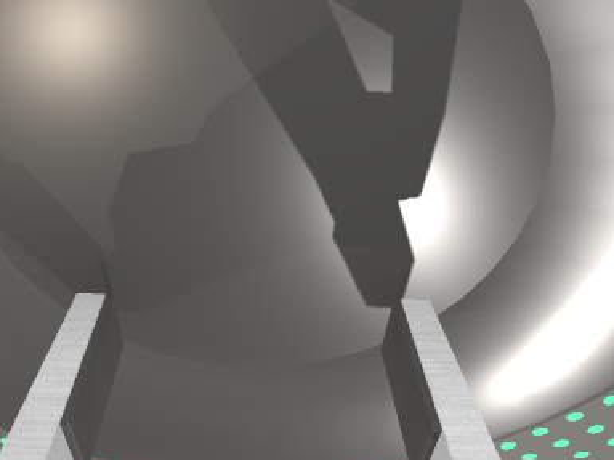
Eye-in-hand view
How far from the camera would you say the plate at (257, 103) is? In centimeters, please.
10.1 cm
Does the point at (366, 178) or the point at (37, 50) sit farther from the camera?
The point at (366, 178)
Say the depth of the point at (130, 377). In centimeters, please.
15.6 cm
